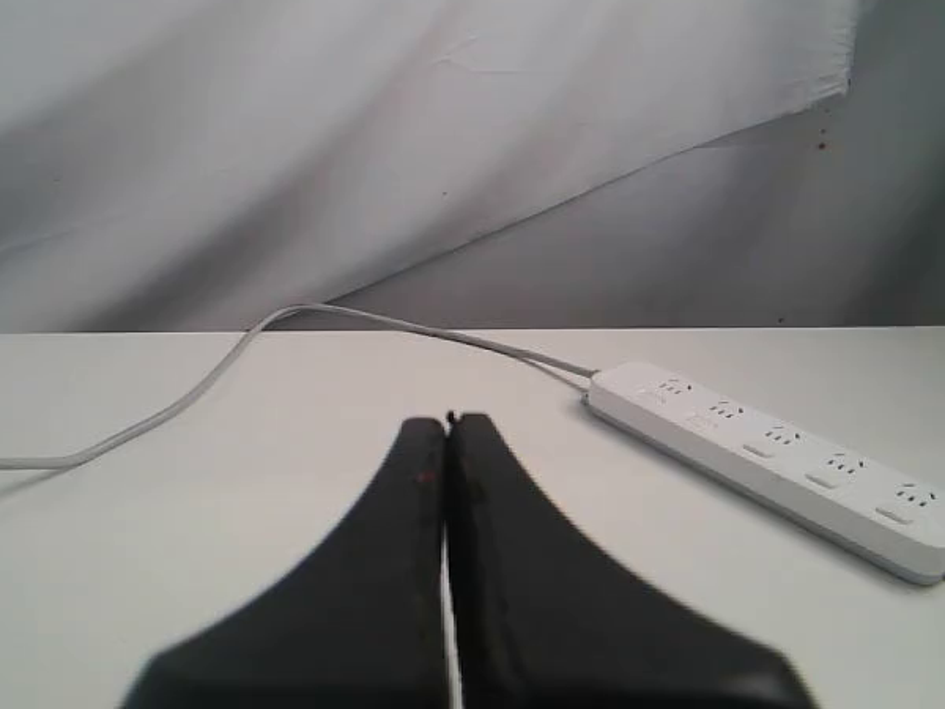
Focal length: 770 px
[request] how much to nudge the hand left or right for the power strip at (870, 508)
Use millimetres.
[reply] 249 mm to the right.
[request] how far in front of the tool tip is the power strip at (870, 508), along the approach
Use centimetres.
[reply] 28.2 cm.
